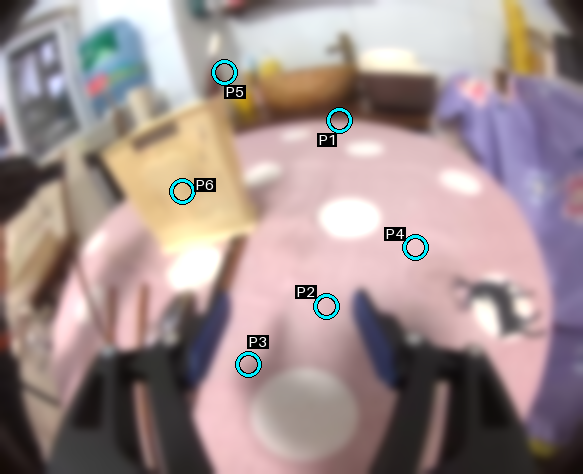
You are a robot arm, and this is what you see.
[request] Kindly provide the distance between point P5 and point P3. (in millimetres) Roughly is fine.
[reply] 1105 millimetres
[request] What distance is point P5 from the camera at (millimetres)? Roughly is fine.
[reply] 817 millimetres
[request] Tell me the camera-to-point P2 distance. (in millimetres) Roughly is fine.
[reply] 176 millimetres
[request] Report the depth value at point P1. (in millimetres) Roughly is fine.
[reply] 589 millimetres
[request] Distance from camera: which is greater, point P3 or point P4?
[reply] Point P4
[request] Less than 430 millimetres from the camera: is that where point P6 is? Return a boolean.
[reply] True
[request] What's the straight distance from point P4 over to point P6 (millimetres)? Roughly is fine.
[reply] 238 millimetres
